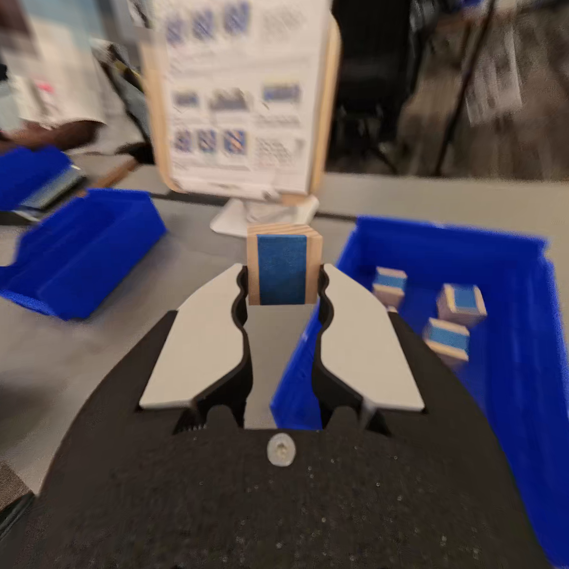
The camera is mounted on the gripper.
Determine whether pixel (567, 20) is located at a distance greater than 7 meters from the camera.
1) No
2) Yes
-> 1
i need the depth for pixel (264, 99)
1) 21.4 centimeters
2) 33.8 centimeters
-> 2
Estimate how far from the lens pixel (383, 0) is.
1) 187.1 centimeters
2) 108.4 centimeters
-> 2
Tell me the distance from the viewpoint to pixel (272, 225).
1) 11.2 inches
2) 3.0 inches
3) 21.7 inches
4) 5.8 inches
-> 4
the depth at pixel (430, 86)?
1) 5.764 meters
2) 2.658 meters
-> 2
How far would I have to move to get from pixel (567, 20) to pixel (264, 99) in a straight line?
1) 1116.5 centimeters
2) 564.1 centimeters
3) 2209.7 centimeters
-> 2
